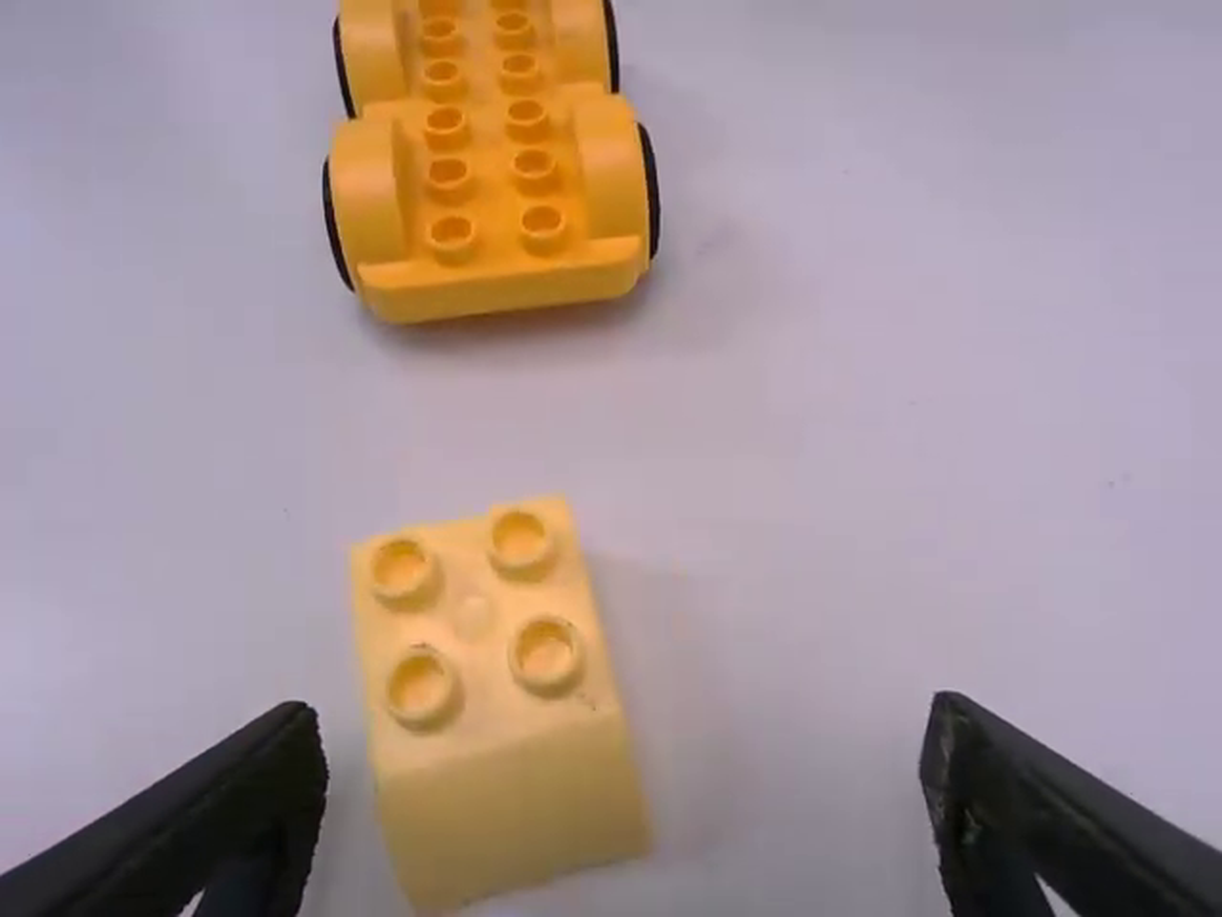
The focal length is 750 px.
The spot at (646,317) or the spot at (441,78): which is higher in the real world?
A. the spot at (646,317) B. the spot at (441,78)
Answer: B.
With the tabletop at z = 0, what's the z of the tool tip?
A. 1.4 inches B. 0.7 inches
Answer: B.
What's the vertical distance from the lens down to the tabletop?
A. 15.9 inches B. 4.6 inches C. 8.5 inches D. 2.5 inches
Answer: B.
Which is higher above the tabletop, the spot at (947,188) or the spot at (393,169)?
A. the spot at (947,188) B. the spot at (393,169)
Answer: B.
